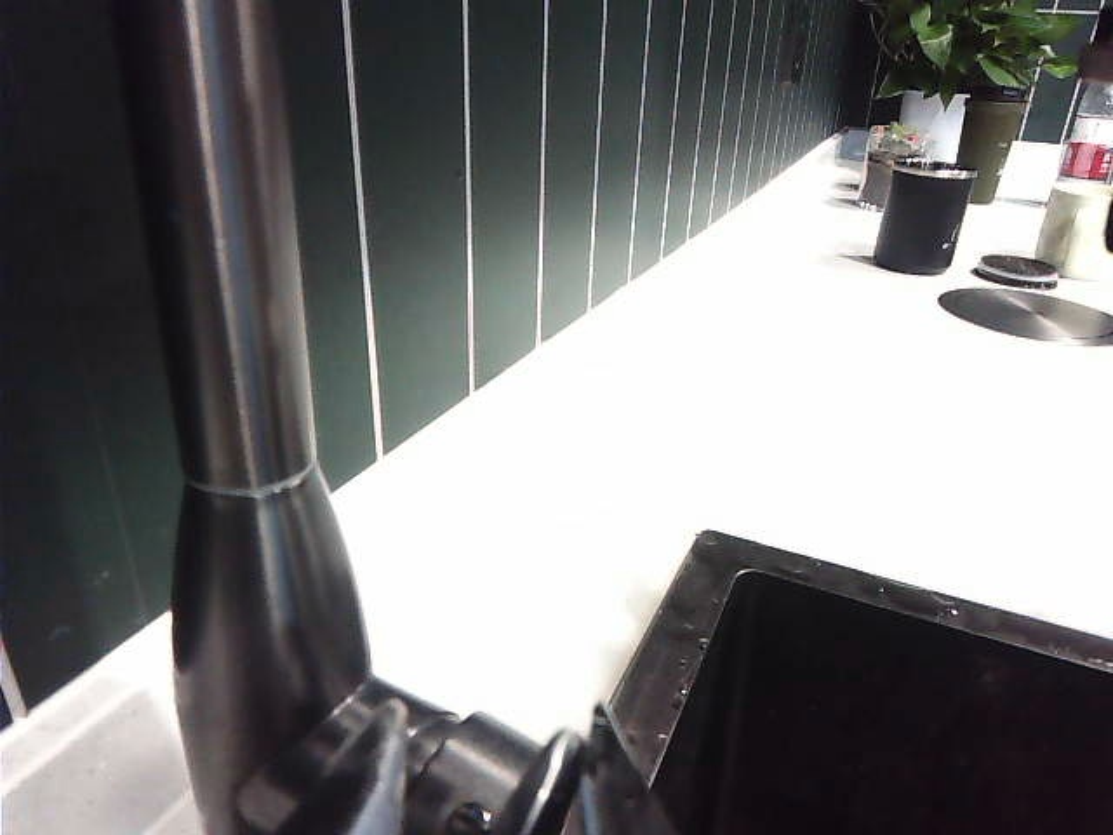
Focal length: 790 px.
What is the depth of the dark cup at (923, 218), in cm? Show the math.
Actual span ≈ 11.2 cm
Endpoints: (911, 272), (937, 162)
Apparent span = sqrt((937 - 911)^2 + (272 - 162)^2) = 113 px
Depth = focal length * actual span / apparent span = 790 * 11.2 / 113 = 78.3 cm
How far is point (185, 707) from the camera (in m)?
0.164
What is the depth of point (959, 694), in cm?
34.2
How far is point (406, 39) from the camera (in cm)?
29.8
